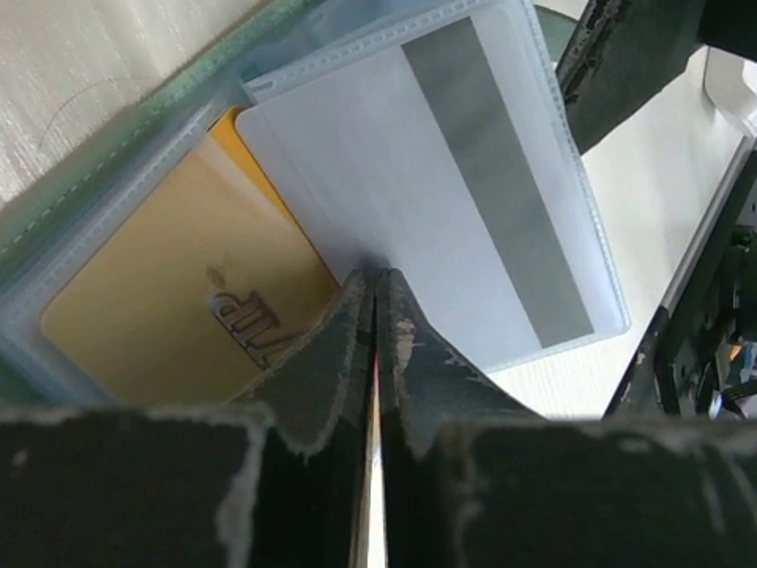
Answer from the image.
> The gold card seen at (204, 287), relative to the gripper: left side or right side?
left
